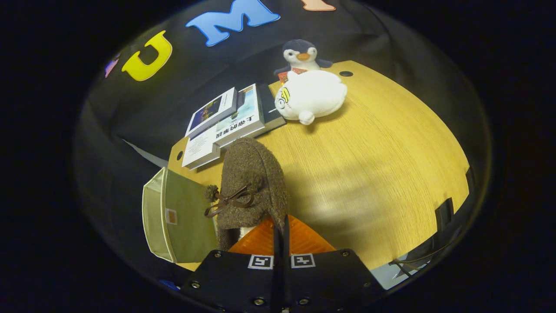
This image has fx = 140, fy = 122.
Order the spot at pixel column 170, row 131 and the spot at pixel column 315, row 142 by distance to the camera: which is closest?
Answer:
the spot at pixel column 315, row 142
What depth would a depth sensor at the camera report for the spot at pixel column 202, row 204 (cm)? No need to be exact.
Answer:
34 centimetres
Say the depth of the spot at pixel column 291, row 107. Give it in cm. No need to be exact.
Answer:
33 centimetres
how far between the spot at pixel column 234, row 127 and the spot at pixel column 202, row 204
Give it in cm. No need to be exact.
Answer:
27 centimetres
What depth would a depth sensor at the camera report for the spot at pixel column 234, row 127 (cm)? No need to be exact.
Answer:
38 centimetres
